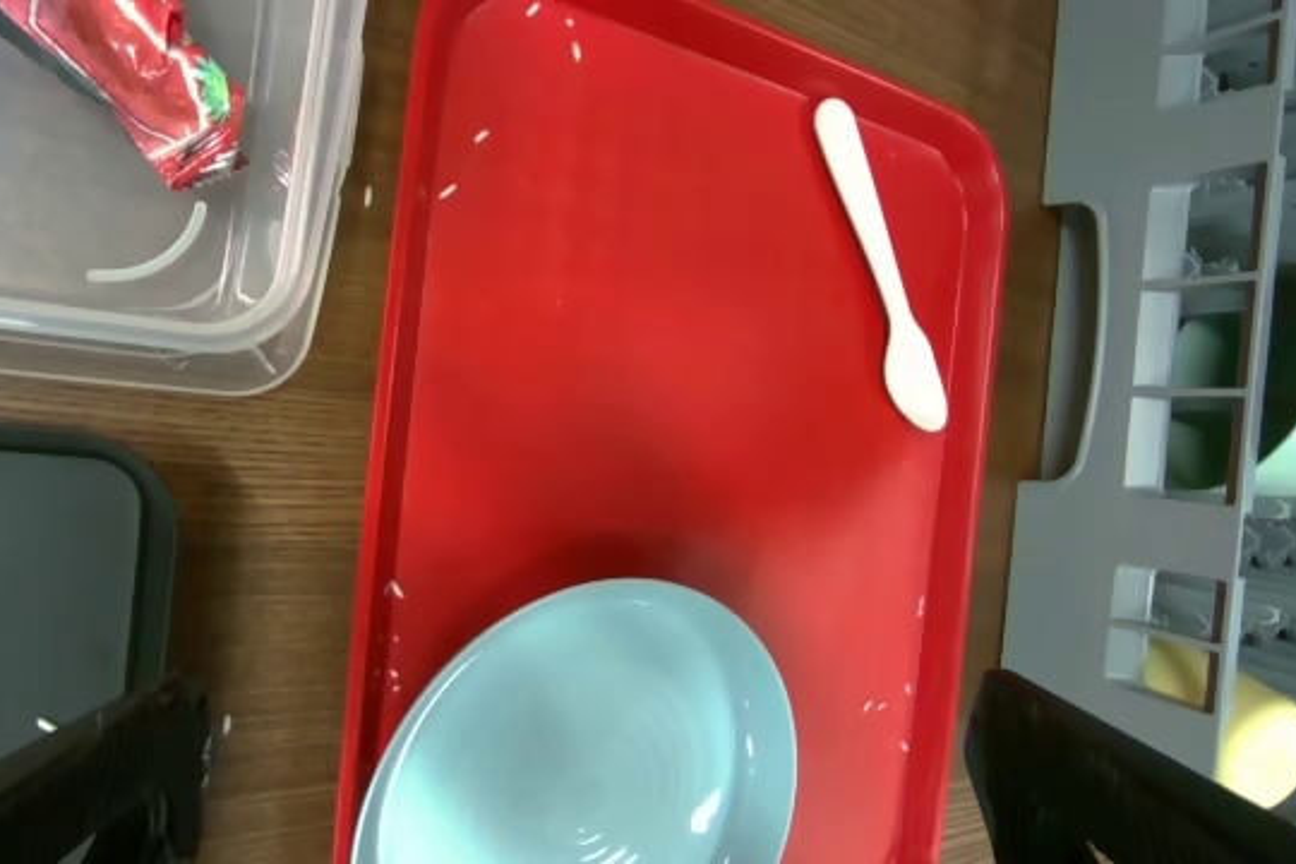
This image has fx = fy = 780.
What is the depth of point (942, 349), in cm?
38.7
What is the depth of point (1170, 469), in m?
0.377
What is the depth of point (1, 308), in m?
0.210
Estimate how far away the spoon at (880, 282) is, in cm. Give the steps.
Real size ≈ 16.1 cm
Endpoints: (822, 104), (929, 430)
Size in pixels = √((929 − 822)² + (430 − 104)²) = 343 px
Distance from the camera = focal length × real size / size in pixels = 780 × 16.1 / 343 = 36.6 cm
